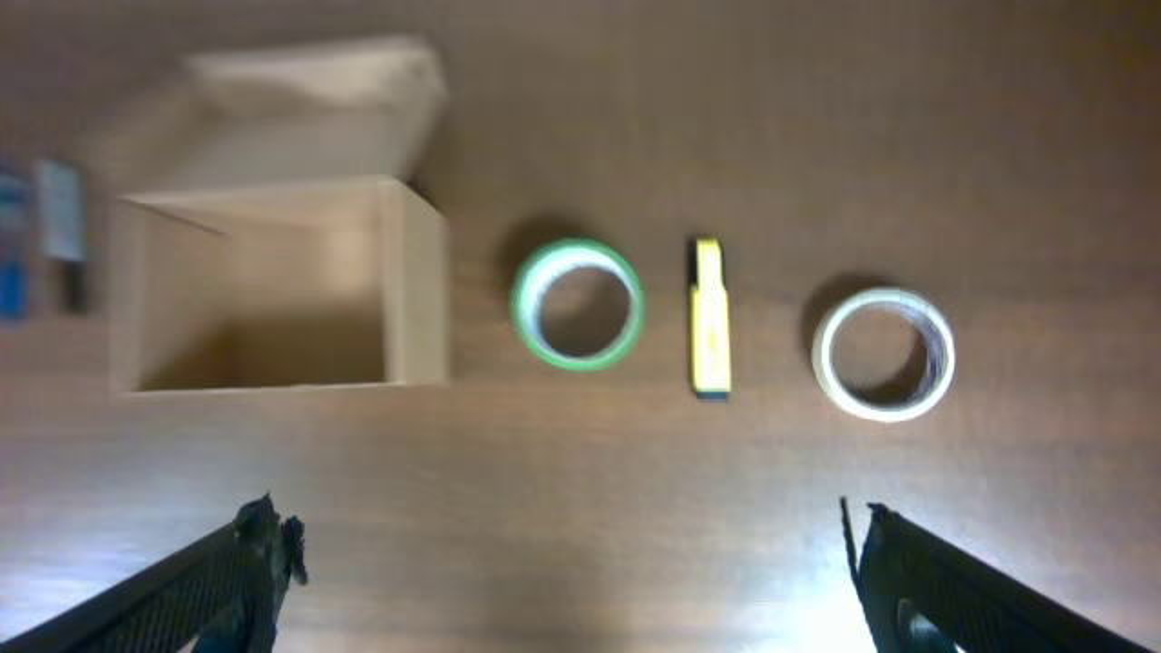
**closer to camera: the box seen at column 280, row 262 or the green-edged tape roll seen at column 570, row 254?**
The green-edged tape roll

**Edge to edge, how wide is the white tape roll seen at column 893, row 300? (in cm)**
9 centimeters

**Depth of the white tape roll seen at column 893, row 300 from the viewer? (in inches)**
16 inches

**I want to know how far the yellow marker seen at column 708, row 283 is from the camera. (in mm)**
436 millimeters

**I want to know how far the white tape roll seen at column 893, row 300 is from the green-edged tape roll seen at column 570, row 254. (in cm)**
23 centimeters

